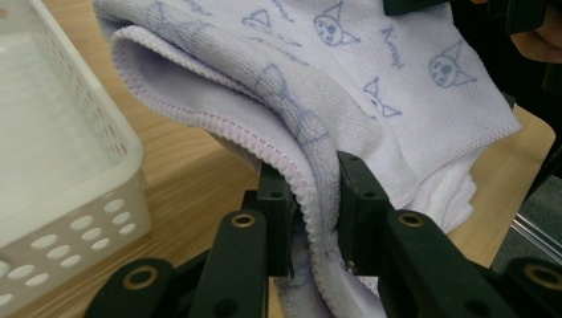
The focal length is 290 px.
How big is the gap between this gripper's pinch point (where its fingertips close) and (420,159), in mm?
93

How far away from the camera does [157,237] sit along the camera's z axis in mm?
189

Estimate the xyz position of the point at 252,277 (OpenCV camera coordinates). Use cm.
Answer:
(-0.5, 2.2, 5.4)

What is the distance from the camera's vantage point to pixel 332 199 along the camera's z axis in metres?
0.09

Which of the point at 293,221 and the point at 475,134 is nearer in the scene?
the point at 293,221

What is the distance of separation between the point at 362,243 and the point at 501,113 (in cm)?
16.9

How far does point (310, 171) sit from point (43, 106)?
0.842 feet

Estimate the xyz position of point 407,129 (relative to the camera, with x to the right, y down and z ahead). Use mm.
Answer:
(75, -18, 171)

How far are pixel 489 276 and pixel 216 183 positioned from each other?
186 mm

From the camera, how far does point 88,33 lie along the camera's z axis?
12.14 inches

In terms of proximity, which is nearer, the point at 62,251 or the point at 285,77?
the point at 285,77

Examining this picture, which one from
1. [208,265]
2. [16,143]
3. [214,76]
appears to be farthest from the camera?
[16,143]

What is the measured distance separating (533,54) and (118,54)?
25.7cm

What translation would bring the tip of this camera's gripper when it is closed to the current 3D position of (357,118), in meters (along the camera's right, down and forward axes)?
(0.022, -0.024, 0.005)

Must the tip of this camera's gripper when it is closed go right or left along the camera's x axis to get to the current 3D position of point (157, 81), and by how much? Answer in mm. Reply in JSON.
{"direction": "left", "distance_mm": 51}

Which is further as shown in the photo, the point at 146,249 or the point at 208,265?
the point at 146,249

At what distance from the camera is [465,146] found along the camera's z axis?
17.7 centimetres

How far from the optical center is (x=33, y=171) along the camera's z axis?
0.20 meters

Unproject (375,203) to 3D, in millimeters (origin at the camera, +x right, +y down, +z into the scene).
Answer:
(25, 12, 76)

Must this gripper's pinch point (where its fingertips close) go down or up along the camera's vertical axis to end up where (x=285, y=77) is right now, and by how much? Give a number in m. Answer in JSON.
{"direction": "up", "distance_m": 0.033}

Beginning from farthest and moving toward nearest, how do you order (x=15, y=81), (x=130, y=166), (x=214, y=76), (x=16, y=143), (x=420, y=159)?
(x=15, y=81)
(x=16, y=143)
(x=420, y=159)
(x=130, y=166)
(x=214, y=76)

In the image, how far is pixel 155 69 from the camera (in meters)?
0.10

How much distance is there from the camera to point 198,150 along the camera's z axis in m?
0.24

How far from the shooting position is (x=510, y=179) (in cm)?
28.3

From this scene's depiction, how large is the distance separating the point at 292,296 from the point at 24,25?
36.2 centimetres

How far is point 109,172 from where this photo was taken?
121mm

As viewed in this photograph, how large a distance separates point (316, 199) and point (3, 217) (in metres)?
0.21
